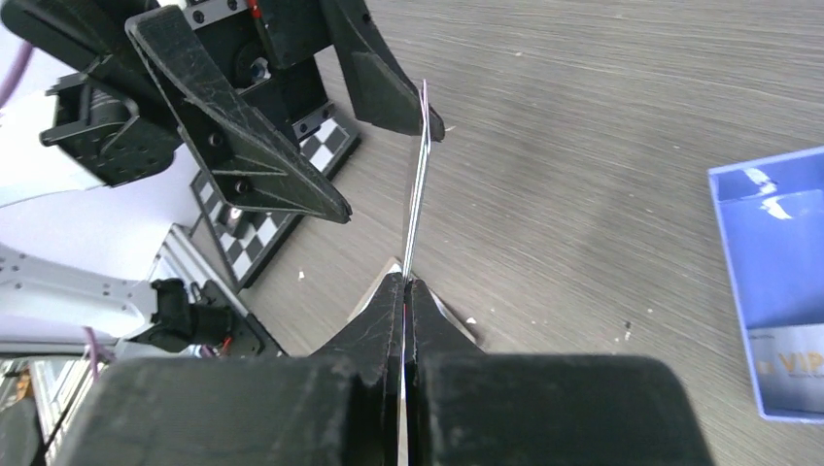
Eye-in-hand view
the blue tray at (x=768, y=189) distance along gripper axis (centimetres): 15.2
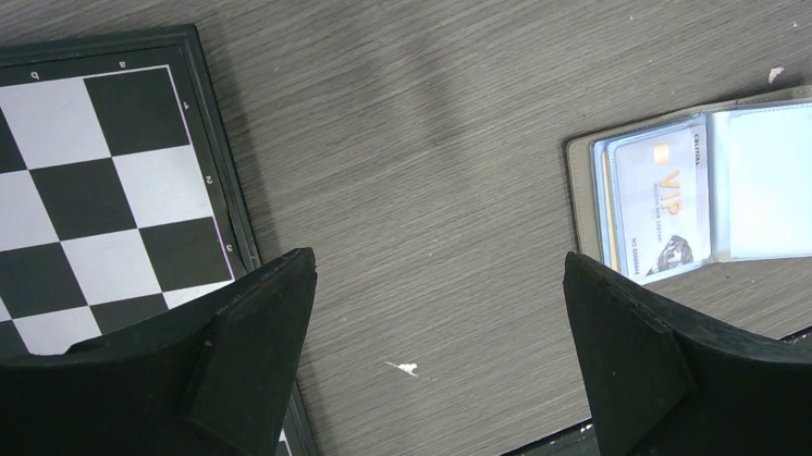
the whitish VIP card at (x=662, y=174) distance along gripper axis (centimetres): 10.0
